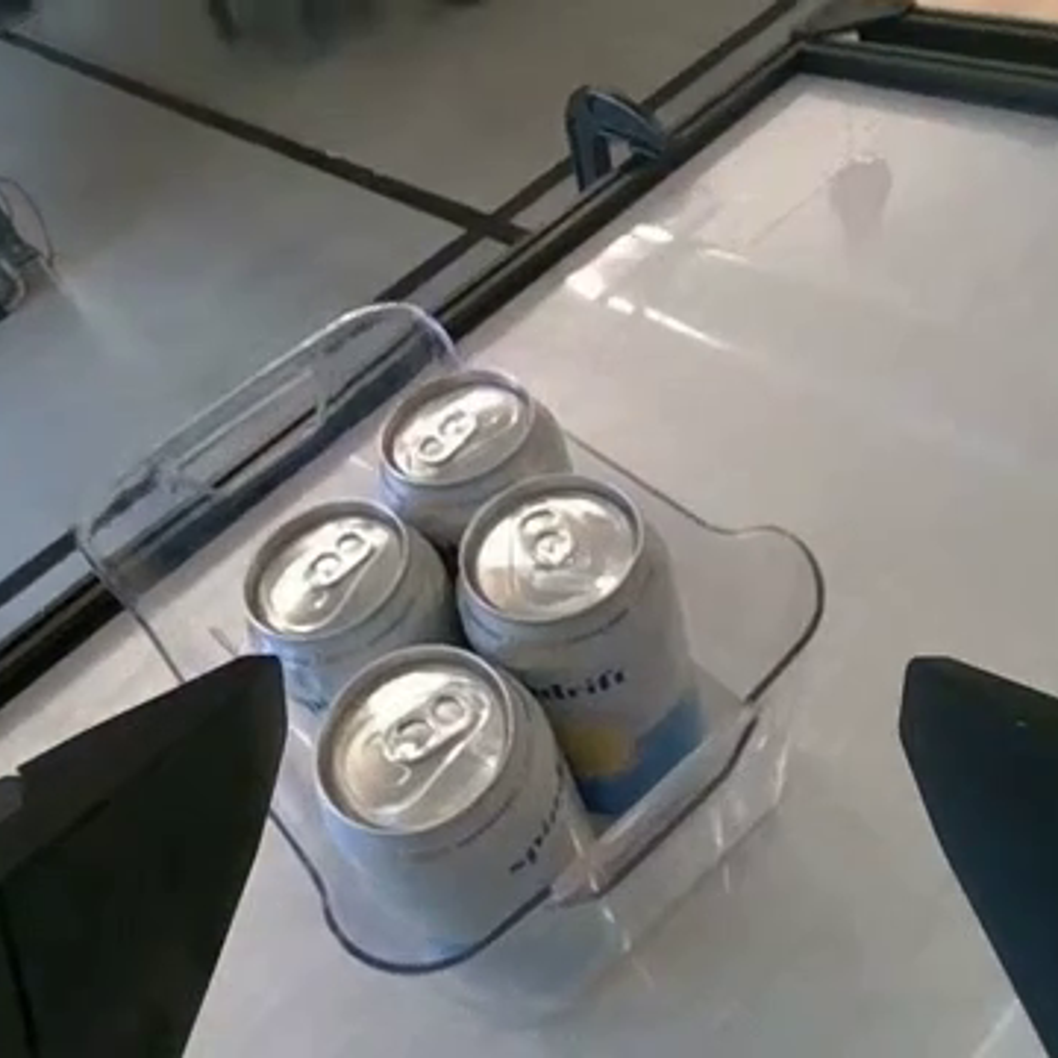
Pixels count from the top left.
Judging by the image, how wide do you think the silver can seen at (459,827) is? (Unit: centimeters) 6.3 centimeters wide.
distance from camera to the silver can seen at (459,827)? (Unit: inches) 9.4 inches or so.
